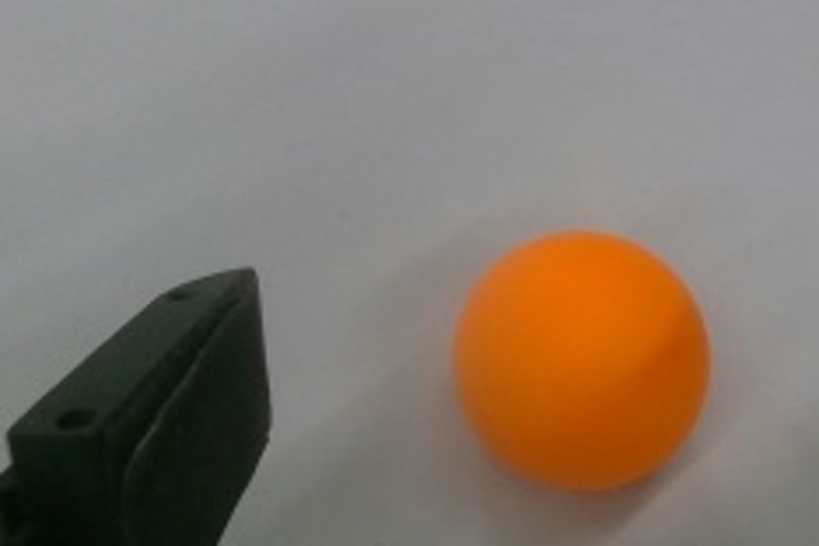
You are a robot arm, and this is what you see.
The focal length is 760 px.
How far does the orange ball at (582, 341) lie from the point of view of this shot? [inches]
Somewhere near 4.2 in.
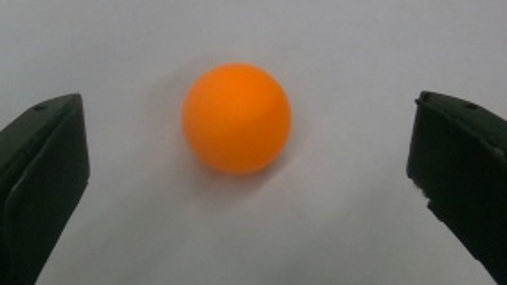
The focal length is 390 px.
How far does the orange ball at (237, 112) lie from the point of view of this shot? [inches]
Somewhere near 5.1 in.
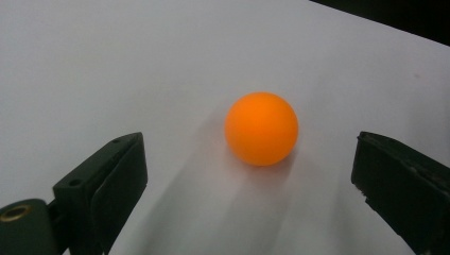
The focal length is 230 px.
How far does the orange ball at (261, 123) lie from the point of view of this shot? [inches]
Somewhere near 4.4 in.
